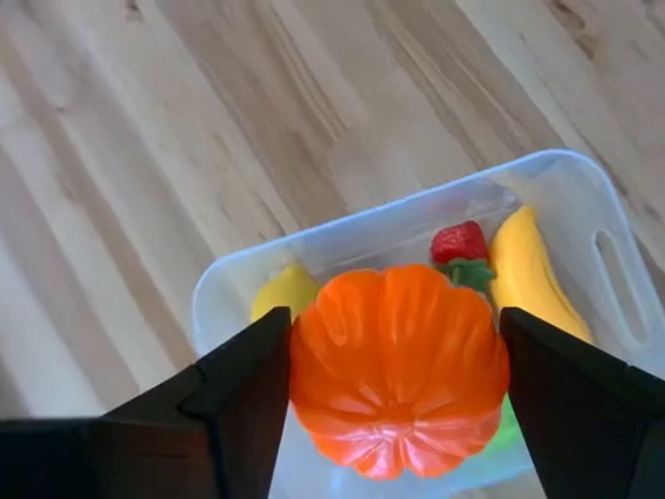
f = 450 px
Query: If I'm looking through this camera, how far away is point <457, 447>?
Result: 3.7 in.
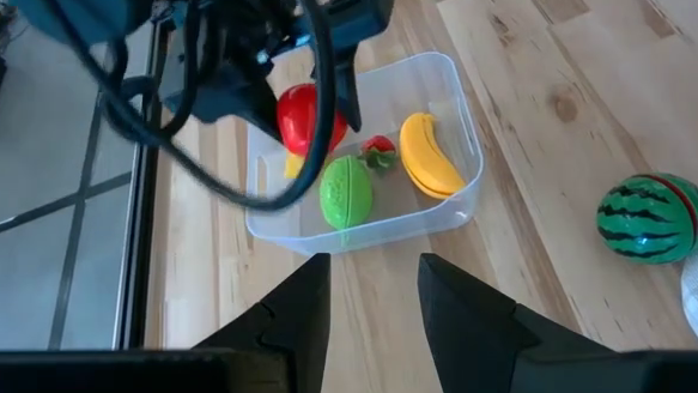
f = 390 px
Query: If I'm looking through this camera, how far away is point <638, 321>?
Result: 10.6 in.
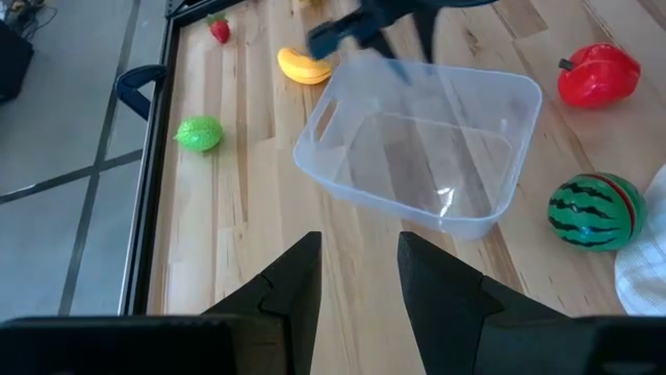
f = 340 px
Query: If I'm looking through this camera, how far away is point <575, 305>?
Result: 10.5 in.
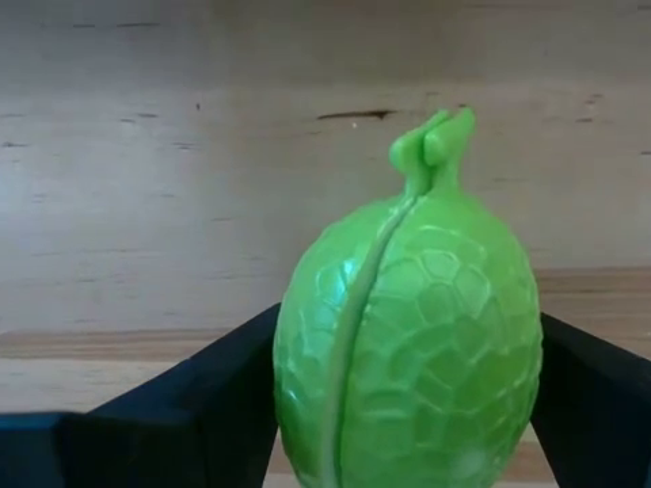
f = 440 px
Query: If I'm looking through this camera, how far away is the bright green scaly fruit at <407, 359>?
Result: 2.7 in.
